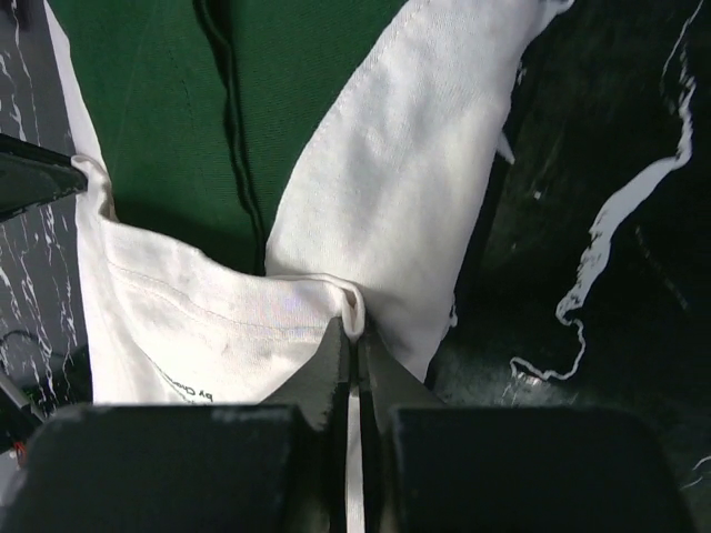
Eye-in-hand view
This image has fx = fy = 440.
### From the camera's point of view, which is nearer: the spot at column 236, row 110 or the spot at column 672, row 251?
The spot at column 672, row 251.

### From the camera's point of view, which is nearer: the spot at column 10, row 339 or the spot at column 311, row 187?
The spot at column 311, row 187.

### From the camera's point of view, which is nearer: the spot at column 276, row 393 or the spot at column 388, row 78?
The spot at column 276, row 393.

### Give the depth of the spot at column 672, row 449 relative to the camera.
116 millimeters.

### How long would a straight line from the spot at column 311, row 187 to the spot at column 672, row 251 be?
97 millimeters.

